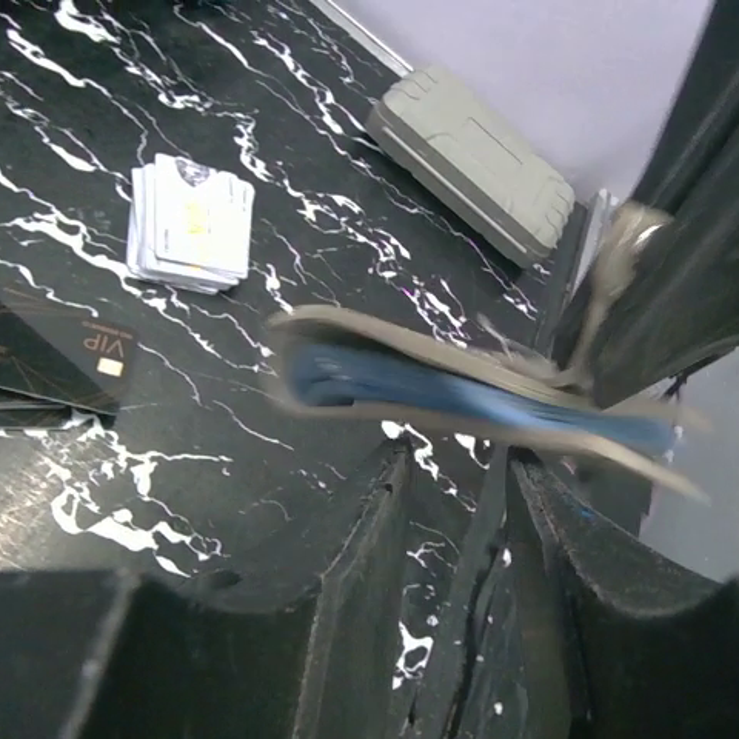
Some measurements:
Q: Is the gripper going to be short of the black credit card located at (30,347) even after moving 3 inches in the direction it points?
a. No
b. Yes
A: b
